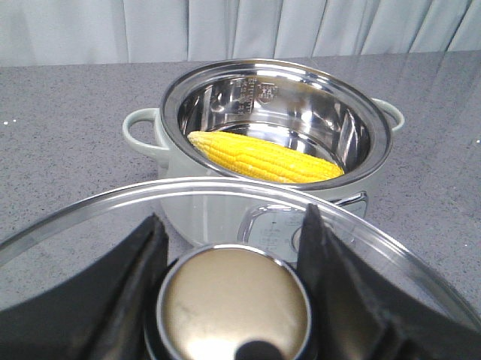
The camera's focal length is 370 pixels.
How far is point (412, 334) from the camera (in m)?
0.066
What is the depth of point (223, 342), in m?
0.086
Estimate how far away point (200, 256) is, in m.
0.104
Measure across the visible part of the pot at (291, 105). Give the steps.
True size ~ 22.1 cm
Edges: (160, 107), (389, 151)
Apparent size = sqrt((389 - 160)**2 + (151 - 107)**2) = 233 px
